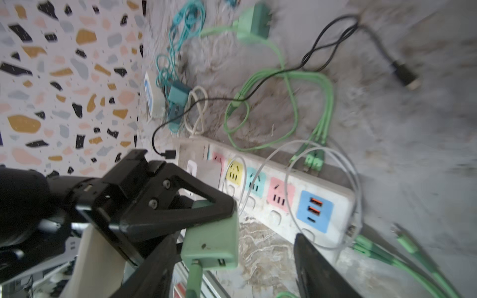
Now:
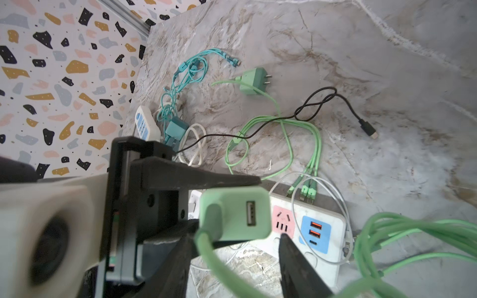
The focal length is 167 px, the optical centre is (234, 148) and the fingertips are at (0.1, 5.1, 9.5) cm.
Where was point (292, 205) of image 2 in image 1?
[290, 178]
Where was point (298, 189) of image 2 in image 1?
[300, 159]
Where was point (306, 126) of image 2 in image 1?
[316, 79]
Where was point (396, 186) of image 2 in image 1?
[436, 158]
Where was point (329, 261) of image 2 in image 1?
[328, 244]
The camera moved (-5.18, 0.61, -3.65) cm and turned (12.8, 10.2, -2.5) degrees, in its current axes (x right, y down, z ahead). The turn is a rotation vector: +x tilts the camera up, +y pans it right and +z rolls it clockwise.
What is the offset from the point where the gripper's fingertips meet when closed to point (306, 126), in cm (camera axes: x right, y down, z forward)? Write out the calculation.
In image 1: (316, 79)
Lens distortion: small
Corrected for the turn = (316, 79) rotated by (-12.8, -10.2, 2.5) degrees = (280, 125)
Disparity in x = 280 - 306 = -26 px
Pixels from centre = 280 - 234 = 46 px
Depth = (focal length × move right - pixels from centre × move ahead) / disparity = (167 × (-5.18) - 46 × (-3.65)) / (-26) = (-865.06 - (-167.9)) / (-26) = -697.16 / (-26) = 26.8 cm
Right of the camera ≈ 11.5 cm
Down from the camera ≈ -3.3 cm
From the fingertips = (right, down, depth) - fingertips = (11.5, -3.3, 26.8) - (0.1, 5.1, 9.5) = (11.4, -8.4, 17.3) cm
If I closed now, would that point be between the fingertips? no
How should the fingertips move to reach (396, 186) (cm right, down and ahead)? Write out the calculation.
In image 1: (436, 158)
Lens distortion: small
Corrected for the turn = (436, 158) rotated by (-12.8, -10.2, 2.5) degrees = (380, 199)
Disparity in x = 380 - 396 = -16 px
Pixels from centre = 380 - 234 = 146 px
Depth = (focal length × move right - pixels from centre × move ahead) / disparity = (167 × (-5.18) - 146 × (-3.65)) / (-16) = (-865.06 - (-532.9)) / (-16) = -332.16 / (-16) = 20.8 cm
Right of the camera ≈ 20.2 cm
Down from the camera ≈ 4.5 cm
From the fingertips = (right, down, depth) - fingertips = (20.2, 4.5, 20.8) - (0.1, 5.1, 9.5) = (20.1, -0.6, 11.3) cm
If I closed now, would that point be between the fingertips? no
